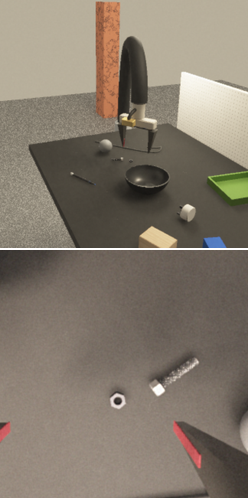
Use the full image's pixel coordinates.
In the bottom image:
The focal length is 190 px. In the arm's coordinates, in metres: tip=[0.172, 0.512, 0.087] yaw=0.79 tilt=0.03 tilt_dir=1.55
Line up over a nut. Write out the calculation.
Nut: at (117, 404)
Where the gripper would land: (96, 397)
Error right in the picture ≈ 0.020 m
Error up in the picture ≈ -0.006 m
Picture right, in the arm's axes = (cos(yaw), sin(yaw)) = (cos(0.79), sin(0.79)) = (0.704, 0.710)
Picture up, in the arm's axes = (-sin(yaw), cos(yaw)) = (-0.710, 0.704)
Move = error right × picture right + error up × picture up = 0.020 × (0.704, 0.710) + (-0.006) × (-0.710, 0.704) = (0.018, 0.010) m
New position = tip + move = (0.172, 0.512) + (0.018, 0.010) = (0.190, 0.522) m
Distance to move = √(0.018² + 0.010²) = 0.021 m
Already lined up (within 0.02 m)? 0.021 ≥ 0.02, so no
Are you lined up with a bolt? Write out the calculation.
Bolt: at (172, 376)
Where the gripper would land: (96, 397)
Error right in the picture ≈ 0.070 m
Error up in the picture ≈ 0.022 m
Picture right, in the arm's axes = (cos(yaw), sin(yaw)) = (cos(0.79), sin(0.79)) = (0.704, 0.710)
Picture up, in the arm's axes = (-sin(yaw), cos(yaw)) = (-0.710, 0.704)
Move = error right × picture right + error up × picture up = 0.070 × (0.704, 0.710) + 0.022 × (-0.710, 0.704) = (0.034, 0.065) m
New position = tip + move = (0.172, 0.512) + (0.034, 0.065) = (0.206, 0.577) m
Distance to move = √(0.034² + 0.065²) = 0.073 m
Lined up (within 0.02 m)? 0.073 ≥ 0.02, so no
